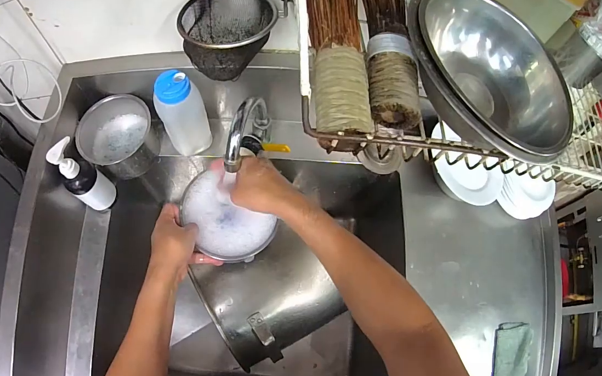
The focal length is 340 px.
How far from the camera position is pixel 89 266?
56.0cm

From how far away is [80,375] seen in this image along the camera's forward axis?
0.48m

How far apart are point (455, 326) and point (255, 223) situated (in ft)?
1.59

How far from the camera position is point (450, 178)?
2.085ft

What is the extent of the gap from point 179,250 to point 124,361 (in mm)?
164

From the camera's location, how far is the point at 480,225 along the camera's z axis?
694 millimetres

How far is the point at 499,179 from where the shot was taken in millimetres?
656

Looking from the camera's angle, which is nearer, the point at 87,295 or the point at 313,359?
the point at 87,295

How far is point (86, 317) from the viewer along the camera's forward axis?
525 millimetres

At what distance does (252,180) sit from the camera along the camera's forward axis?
1.442 ft

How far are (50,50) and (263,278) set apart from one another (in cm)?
63.2

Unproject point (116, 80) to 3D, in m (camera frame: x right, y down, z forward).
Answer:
(-0.384, -0.243, 0.623)

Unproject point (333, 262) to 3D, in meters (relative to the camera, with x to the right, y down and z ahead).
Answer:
(0.041, 0.087, 0.396)

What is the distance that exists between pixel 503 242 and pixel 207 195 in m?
0.67

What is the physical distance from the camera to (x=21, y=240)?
1.304 feet

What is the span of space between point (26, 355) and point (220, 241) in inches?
15.52

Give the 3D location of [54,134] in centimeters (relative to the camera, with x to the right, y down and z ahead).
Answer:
(-43.7, -10.8, 48.7)

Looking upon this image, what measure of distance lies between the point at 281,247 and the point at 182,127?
0.31m

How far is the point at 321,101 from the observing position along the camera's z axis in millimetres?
278
